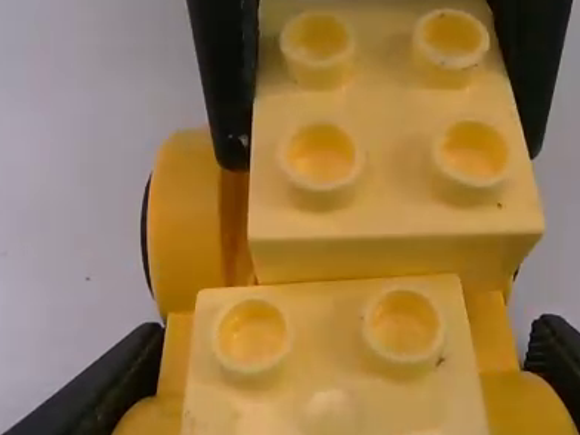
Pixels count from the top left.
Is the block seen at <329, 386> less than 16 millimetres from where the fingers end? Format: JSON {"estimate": false}
